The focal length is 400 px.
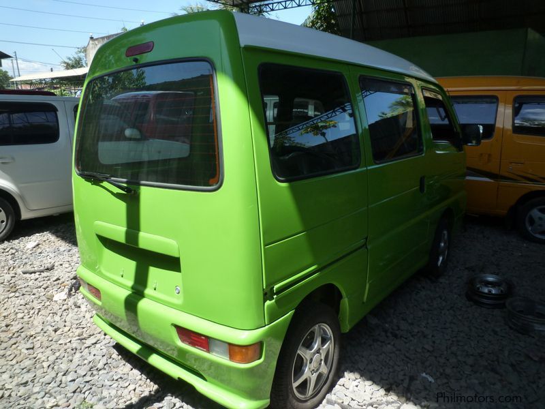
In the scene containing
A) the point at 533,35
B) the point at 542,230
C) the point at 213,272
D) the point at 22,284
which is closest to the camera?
the point at 213,272

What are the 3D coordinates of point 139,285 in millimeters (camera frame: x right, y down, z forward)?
(-743, 454, 2211)

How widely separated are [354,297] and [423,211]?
135 centimetres

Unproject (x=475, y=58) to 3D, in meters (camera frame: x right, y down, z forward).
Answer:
(6.47, -4.66, 12.64)

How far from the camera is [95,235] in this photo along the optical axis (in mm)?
2449

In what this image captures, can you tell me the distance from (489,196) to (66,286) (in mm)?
5493

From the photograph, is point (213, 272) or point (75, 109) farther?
point (75, 109)

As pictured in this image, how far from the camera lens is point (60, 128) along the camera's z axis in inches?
221

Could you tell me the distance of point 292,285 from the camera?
2.04 m

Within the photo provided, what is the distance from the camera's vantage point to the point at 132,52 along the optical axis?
220cm

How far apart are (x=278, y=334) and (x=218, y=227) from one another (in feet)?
2.08

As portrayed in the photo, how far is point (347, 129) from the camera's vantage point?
2.48 m

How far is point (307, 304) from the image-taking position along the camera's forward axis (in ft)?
7.42

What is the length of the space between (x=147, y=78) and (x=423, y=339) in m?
2.81

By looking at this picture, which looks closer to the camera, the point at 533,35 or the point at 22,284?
the point at 22,284

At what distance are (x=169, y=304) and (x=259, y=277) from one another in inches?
22.4

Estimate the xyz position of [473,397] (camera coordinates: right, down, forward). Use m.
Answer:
(1.31, 1.25, 2.58)

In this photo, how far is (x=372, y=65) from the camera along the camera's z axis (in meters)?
2.77

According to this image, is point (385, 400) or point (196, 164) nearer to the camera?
point (196, 164)

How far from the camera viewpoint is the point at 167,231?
201 centimetres

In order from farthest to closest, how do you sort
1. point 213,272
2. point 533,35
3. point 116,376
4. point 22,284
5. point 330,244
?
1. point 533,35
2. point 22,284
3. point 116,376
4. point 330,244
5. point 213,272

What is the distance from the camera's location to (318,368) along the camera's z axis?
243 cm

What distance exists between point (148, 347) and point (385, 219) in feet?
5.89
